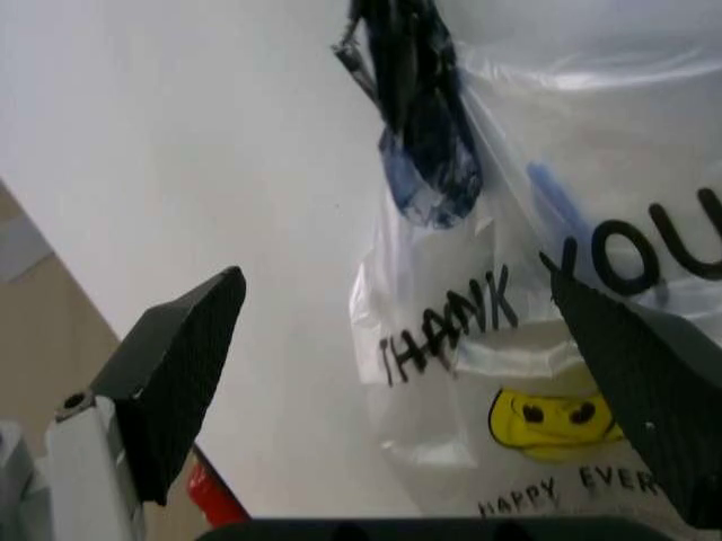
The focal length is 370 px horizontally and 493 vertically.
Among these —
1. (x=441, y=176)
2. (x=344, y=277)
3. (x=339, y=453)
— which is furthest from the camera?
(x=339, y=453)

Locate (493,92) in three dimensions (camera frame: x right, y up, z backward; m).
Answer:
(0.078, 0.078, -0.209)

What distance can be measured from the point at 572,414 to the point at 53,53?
64.7 centimetres

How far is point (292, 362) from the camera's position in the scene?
1.531 feet

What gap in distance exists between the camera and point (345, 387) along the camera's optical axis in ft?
1.408

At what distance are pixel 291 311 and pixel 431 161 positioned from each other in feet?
0.810

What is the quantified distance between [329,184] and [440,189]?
0.393ft

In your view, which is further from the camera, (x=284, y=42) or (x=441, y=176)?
(x=284, y=42)

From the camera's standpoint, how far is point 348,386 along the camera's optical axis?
42.5 cm

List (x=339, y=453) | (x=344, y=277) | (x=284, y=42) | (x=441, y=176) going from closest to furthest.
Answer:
1. (x=441, y=176)
2. (x=284, y=42)
3. (x=344, y=277)
4. (x=339, y=453)

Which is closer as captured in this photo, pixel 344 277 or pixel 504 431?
pixel 504 431

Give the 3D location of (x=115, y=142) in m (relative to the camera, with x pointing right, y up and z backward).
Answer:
(-0.318, 0.130, -0.475)

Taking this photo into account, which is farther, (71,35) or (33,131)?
(33,131)

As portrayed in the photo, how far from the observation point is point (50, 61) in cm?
48.0

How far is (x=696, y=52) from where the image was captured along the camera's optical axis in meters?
0.173

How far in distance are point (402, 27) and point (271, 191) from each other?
0.193 m

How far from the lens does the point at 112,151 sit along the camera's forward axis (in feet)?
1.603

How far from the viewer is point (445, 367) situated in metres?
0.269

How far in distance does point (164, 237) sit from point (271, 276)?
7.84 inches

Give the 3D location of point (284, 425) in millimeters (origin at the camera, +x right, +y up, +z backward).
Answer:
(-109, -169, -547)

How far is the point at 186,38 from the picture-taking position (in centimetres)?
33.9

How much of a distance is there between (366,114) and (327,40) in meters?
0.049

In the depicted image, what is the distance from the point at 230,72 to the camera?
0.329 m
